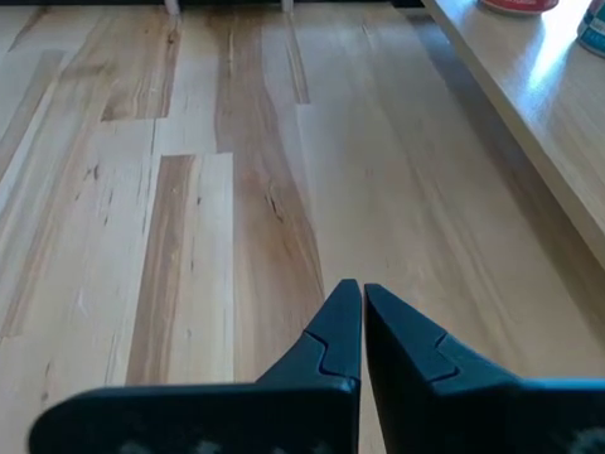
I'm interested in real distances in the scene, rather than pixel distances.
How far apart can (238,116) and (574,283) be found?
230mm

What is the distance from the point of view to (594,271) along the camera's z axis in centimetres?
20.5

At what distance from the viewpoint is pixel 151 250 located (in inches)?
8.45

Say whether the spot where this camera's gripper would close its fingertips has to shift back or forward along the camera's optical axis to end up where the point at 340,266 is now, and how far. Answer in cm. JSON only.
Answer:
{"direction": "forward", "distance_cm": 10.0}

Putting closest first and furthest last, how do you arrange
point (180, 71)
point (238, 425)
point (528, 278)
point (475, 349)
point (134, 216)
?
point (238, 425), point (475, 349), point (528, 278), point (134, 216), point (180, 71)

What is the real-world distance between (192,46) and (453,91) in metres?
0.22

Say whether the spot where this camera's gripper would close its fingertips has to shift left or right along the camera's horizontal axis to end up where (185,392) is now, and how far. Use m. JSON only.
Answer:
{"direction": "left", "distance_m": 0.028}

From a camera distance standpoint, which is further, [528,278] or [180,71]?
[180,71]

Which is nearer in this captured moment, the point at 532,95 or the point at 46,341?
the point at 46,341

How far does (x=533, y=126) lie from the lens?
211 millimetres

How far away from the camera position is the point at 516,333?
0.18 meters

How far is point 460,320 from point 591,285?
77mm

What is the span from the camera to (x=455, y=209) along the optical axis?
23.2 cm

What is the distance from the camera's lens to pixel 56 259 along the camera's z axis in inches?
8.32

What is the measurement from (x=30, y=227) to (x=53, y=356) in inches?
3.14

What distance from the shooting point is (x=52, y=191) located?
0.793 ft

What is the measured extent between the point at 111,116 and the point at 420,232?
8.63 inches

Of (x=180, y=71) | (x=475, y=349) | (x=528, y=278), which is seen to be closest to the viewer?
(x=475, y=349)

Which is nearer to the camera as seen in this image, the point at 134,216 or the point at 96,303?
the point at 96,303

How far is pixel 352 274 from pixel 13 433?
0.15 m

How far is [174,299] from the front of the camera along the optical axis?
0.646ft

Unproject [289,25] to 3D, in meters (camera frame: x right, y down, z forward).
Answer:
(-0.012, -0.184, 0.375)

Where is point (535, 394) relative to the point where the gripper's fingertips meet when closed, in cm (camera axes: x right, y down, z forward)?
(0.2, -0.4, -7.4)

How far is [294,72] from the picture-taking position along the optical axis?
0.32 m

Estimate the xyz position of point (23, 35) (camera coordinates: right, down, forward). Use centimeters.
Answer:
(-23.1, -15.8, 35.3)

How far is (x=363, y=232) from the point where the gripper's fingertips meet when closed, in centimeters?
11.6

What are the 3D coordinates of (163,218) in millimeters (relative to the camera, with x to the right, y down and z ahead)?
(-75, -4, 228)
